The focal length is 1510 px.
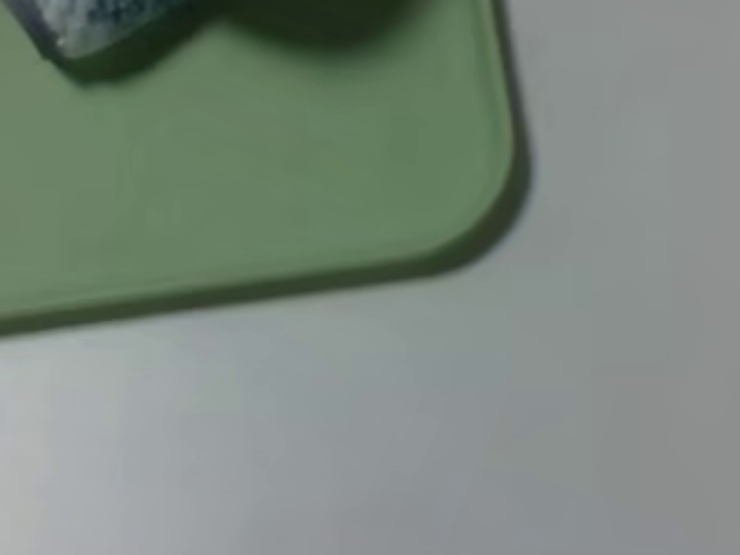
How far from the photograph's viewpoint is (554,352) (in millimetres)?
403

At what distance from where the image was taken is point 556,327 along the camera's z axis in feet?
1.327

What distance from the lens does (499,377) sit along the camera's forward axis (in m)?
0.402

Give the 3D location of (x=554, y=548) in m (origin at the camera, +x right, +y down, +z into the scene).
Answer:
(0.047, 0.069, 0.392)

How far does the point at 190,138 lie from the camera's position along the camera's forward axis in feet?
1.371

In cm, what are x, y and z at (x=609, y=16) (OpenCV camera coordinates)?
(6.7, -7.3, 42.3)

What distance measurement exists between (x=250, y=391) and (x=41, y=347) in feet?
0.190

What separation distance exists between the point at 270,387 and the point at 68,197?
77 millimetres

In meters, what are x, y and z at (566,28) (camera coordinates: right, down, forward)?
(0.055, -0.070, 0.422)

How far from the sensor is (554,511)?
15.51 inches

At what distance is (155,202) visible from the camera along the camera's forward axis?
1.360 feet

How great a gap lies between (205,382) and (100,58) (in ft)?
0.318

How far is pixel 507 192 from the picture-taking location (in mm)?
413

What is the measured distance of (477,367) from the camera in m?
0.403

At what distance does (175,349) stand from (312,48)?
0.092m

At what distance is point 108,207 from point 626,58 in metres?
0.149

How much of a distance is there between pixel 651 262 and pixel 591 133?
3.9 cm

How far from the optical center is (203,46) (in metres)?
0.423
